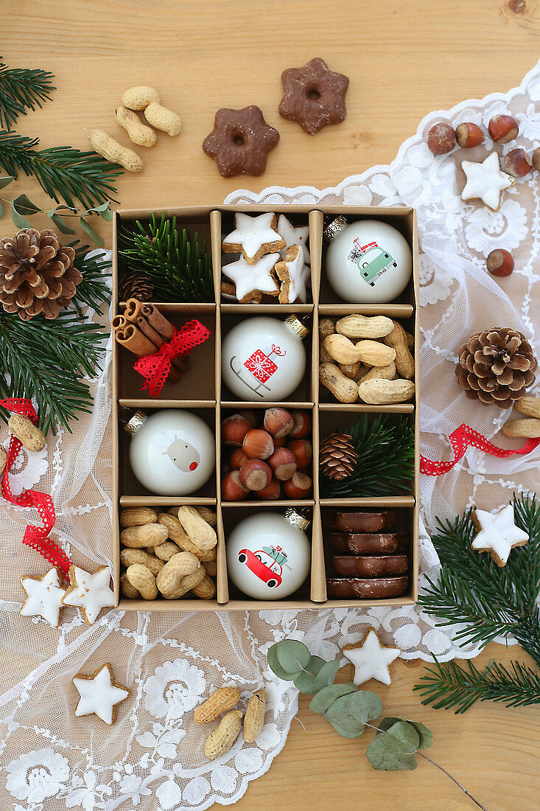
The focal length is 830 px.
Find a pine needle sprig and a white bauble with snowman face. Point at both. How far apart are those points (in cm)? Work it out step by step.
Pine needle sprig: pixel (377, 459), depth: about 59.8 cm
White bauble with snowman face: pixel (172, 453), depth: about 56.2 cm
Offset across the image: about 14.3 cm
Depth offset = 59.8 - 56.2 = 3.6 cm
Distance = sqrt(offset across the image^2 + depth offset^2) = sqrt(14.3^2 + 3.6^2) = 14.7 cm
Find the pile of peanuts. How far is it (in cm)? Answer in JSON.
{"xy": [168, 552], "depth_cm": 57.9}
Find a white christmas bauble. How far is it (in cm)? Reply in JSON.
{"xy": [268, 554], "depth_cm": 56.5}
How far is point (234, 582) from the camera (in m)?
0.58
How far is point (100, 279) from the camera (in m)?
0.62
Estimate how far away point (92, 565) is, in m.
0.62
